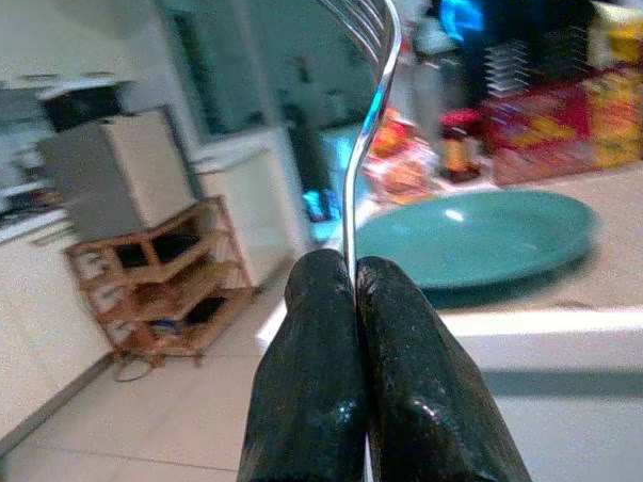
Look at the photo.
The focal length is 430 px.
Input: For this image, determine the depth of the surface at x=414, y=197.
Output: It's roughly 60.6 cm from the lens.
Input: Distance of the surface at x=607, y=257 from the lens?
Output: About 34.7 cm from the camera.
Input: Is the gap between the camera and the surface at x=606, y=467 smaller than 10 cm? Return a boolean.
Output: false
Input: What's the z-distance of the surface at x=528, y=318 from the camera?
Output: It's roughly 29.4 cm from the lens.
